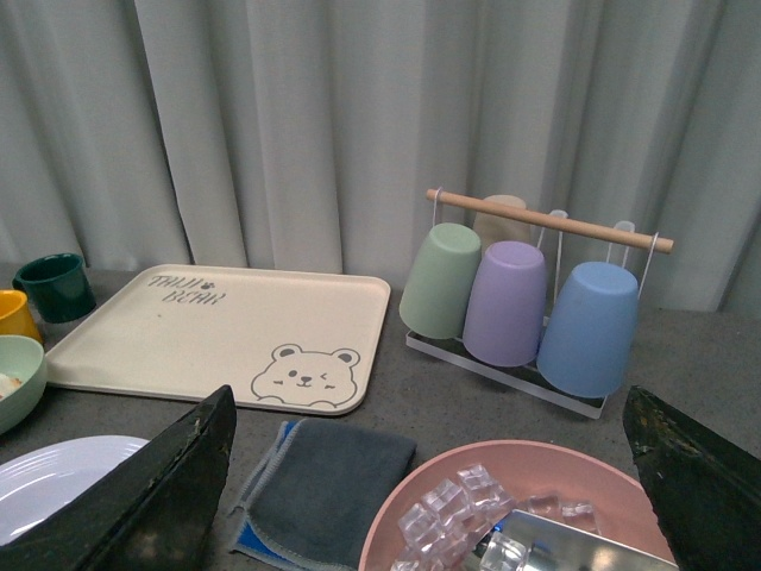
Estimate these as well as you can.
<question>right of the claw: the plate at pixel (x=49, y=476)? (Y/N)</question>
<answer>N</answer>
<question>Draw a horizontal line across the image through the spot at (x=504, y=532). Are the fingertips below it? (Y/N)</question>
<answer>N</answer>
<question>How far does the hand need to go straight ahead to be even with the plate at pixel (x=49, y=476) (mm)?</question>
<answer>approx. 185 millimetres</answer>
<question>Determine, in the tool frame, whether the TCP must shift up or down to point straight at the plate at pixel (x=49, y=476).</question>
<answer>down</answer>
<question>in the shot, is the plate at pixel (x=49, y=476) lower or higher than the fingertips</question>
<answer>lower</answer>
